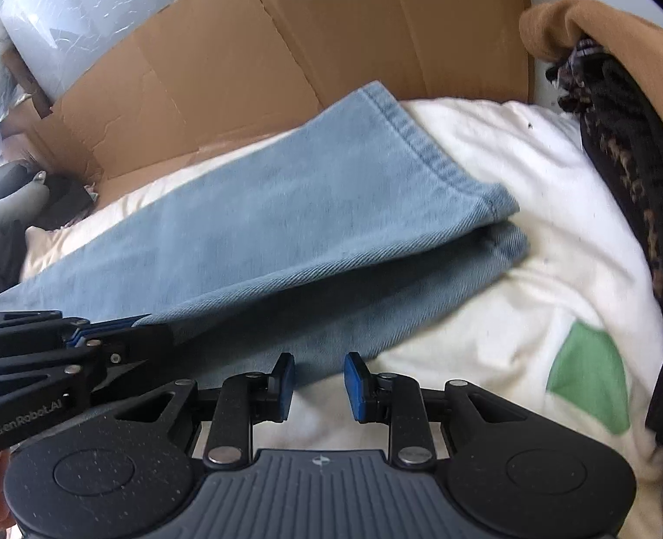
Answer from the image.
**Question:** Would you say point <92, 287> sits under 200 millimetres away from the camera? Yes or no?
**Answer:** No.

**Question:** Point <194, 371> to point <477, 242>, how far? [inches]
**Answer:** 6.7

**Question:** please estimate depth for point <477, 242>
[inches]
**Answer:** 6.5

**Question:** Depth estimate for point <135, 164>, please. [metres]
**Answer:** 0.498

